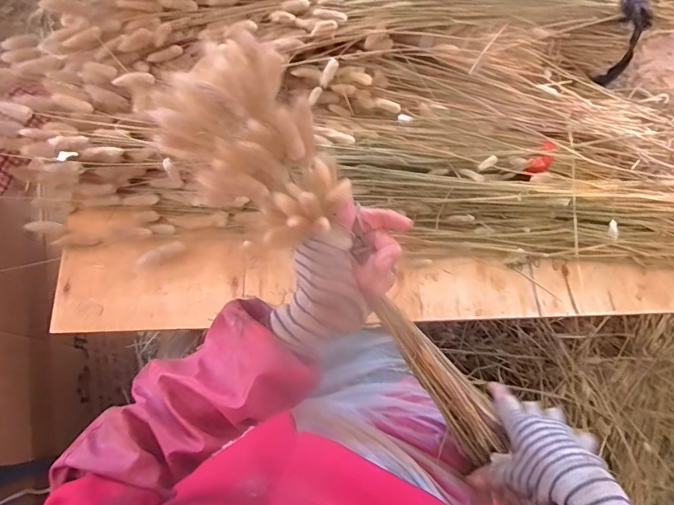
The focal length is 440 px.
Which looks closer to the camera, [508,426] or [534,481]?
[534,481]

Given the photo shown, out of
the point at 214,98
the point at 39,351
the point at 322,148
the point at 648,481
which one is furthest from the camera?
the point at 648,481

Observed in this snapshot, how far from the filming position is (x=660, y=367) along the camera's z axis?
2.679 feet

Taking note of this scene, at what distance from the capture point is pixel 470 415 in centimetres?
40.3

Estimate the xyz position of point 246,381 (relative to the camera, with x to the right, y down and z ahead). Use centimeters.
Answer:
(-6.8, 9.7, 33.0)

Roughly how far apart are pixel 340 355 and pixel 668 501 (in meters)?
0.87

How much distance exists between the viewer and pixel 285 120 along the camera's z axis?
306 mm

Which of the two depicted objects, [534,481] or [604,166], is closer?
[534,481]

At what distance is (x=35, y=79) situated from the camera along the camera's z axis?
0.56 m

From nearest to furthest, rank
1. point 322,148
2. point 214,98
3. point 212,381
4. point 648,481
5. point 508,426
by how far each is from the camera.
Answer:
point 214,98 → point 212,381 → point 508,426 → point 322,148 → point 648,481

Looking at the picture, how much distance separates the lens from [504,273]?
56.1cm

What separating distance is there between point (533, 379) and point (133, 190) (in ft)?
2.41

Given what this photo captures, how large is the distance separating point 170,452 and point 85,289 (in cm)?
32.0

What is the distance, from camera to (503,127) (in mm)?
539

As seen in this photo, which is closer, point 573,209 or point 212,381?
point 212,381

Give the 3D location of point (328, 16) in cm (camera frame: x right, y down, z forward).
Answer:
(-1.0, -27.9, 51.8)

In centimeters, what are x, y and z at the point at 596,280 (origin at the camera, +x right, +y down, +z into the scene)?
(33.7, 3.7, 57.0)

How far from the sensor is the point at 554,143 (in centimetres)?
52.4

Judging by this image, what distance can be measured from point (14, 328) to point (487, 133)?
70.0cm

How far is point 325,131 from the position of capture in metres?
0.52

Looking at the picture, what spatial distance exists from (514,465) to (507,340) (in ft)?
1.59

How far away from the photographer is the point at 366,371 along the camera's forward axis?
50.3 cm

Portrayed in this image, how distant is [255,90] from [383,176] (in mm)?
255
